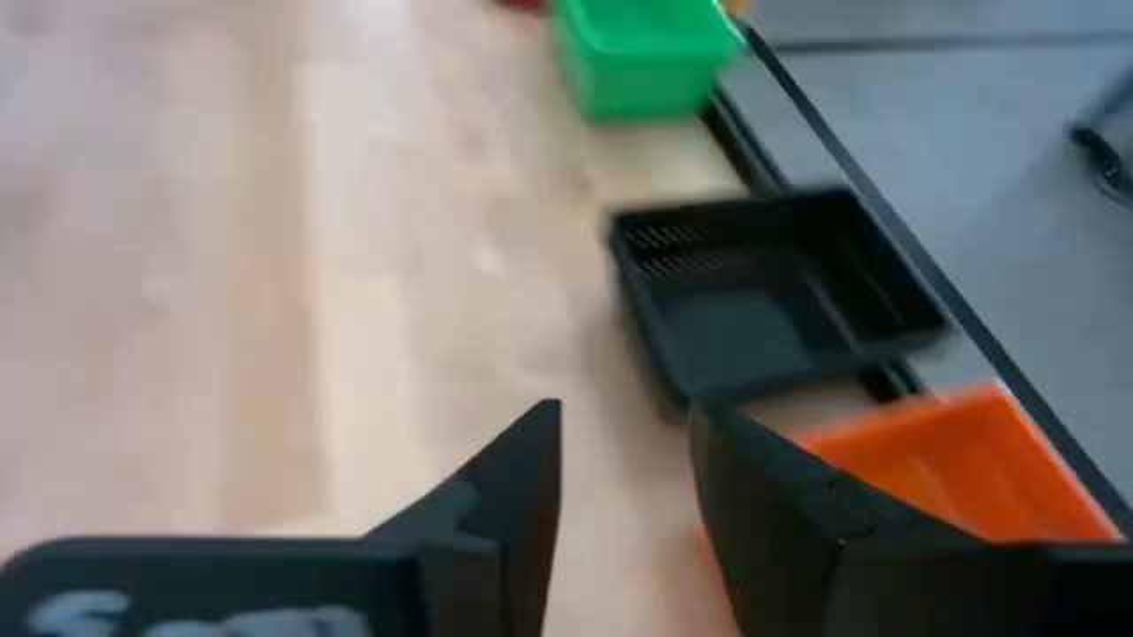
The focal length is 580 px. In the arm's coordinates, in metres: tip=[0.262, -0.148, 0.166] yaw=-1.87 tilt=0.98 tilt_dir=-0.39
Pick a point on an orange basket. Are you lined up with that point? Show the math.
Orange basket: pixel (953, 452)
Where the gripper would land if it went straight down: (542, 589)
Offset right in the picture ≈ 0.190 m
Offset up in the picture ≈ 0.058 m
Picture right, in the arm's axes = (cos(yaw), sin(yaw)) = (cos(-1.87), sin(-1.87)) = (-0.295, -0.956)
Picture up, in the arm's axes = (-sin(yaw), cos(yaw)) = (0.956, -0.295)
Move = offset right · picture right + offset up · picture up = 0.190 · (-0.295, -0.956) + 0.058 · (0.956, -0.295) = (-0.001, -0.199) m
New position = tip + move = (0.262, -0.148) + (-0.001, -0.199) = (0.261, -0.347) m
Length of the move = √((-0.001)² + (-0.199)²) = 0.199 m
Lined up (within 0.02 m)? 0.199 ≥ 0.02, so no
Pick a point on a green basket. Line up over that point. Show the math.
Green basket: pixel (647, 50)
Where the gripper would land if it went straight down: (542, 589)
Offset right in the picture ≈ 0.055 m
Offset up in the picture ≈ 0.326 m
Picture right, in the arm's axes = (cos(yaw), sin(yaw)) = (cos(-1.87), sin(-1.87)) = (-0.295, -0.956)
Picture up, in the arm's axes = (-sin(yaw), cos(yaw)) = (0.956, -0.295)
Move = offset right · picture right + offset up · picture up = 0.055 · (-0.295, -0.956) + 0.326 · (0.956, -0.295) = (0.295, -0.149) m
New position = tip + move = (0.262, -0.148) + (0.295, -0.149) = (0.557, -0.297) m
Length of the move = √(0.295² + (-0.149)²) = 0.330 m
Already lined up (within 0.02 m)? 0.330 ≥ 0.02, so no
